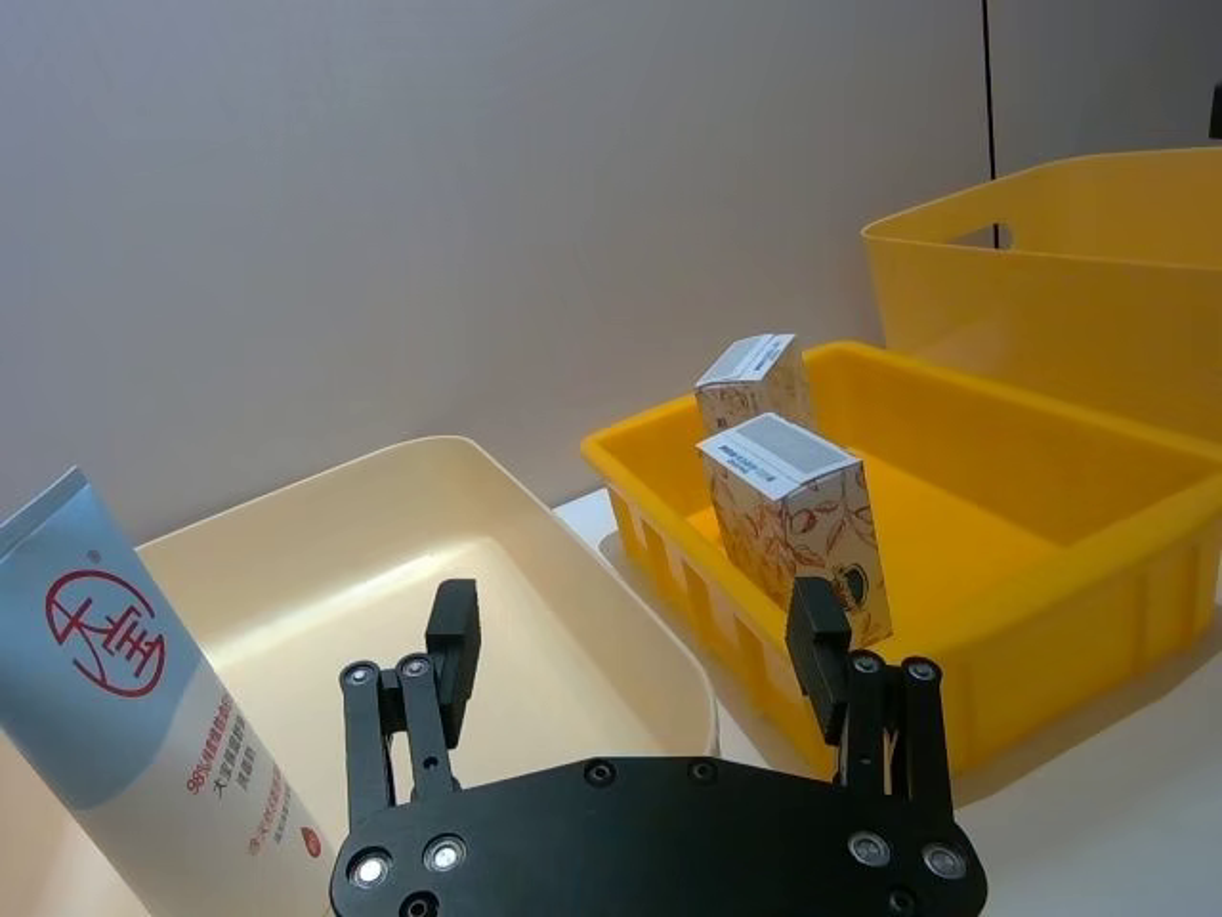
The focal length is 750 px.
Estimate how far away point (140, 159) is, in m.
0.37
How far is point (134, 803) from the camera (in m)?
0.19
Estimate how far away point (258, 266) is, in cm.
40.7
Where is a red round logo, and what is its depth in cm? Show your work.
Location: (100, 619)
Opposite edges: (67, 573), (151, 689)
Apparent size = sqrt((151 - 67)^2 + (689 - 573)^2) = 143 px
Physical size ≈ 3.8 cm
Depth = focal length * physical size / apparent size = 750 * 3.8 / 143 = 19.9 cm
